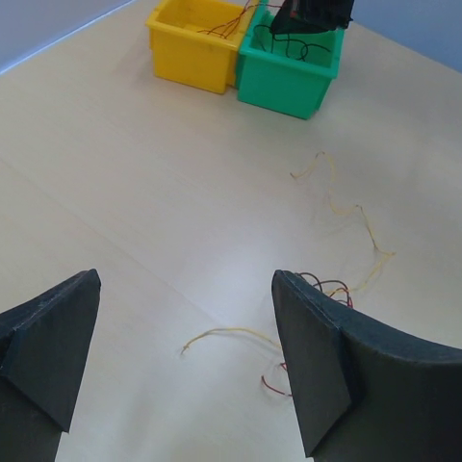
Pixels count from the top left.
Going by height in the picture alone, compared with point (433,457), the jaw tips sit higher.
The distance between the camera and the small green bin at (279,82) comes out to 18.5 inches.
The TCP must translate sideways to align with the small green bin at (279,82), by 4.2 inches to the right.
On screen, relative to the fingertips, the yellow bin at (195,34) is higher.
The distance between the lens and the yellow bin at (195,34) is 17.8 inches.
